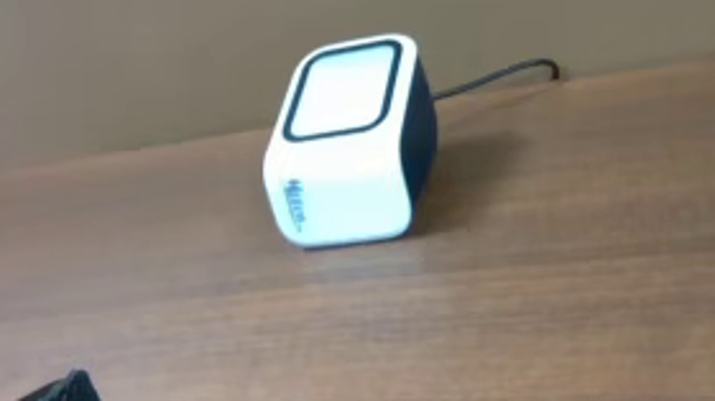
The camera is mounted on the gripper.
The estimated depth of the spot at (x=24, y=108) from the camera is 80.2 centimetres.
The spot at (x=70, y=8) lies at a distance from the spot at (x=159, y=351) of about 35.7 centimetres.
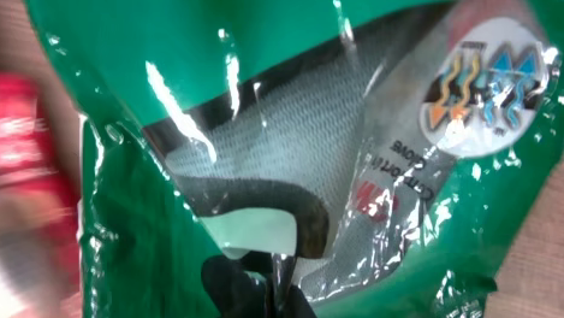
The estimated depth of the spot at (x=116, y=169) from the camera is 14.4 centimetres.
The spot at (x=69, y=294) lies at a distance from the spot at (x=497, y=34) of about 17.9 centimetres.
